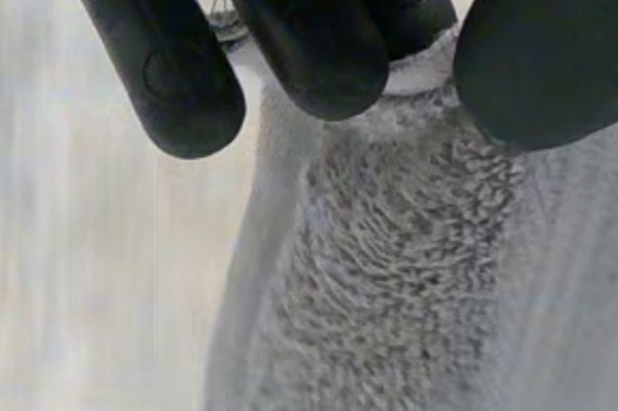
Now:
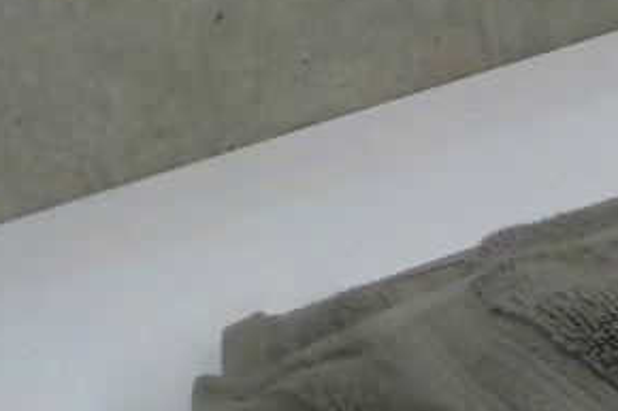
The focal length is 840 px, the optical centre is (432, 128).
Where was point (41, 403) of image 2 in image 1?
out of view
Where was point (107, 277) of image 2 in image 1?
out of view
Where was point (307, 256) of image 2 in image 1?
out of view
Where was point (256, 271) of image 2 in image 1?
out of view
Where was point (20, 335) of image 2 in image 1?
out of view
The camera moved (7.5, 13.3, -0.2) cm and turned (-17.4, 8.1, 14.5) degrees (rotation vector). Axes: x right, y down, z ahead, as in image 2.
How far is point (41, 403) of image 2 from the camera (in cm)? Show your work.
Same point in image 1: out of view, so can't triangulate
Depth by eye: about 33.3 cm
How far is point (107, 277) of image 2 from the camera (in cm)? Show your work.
Same point in image 1: out of view, so can't triangulate
Depth by eye: about 45.3 cm
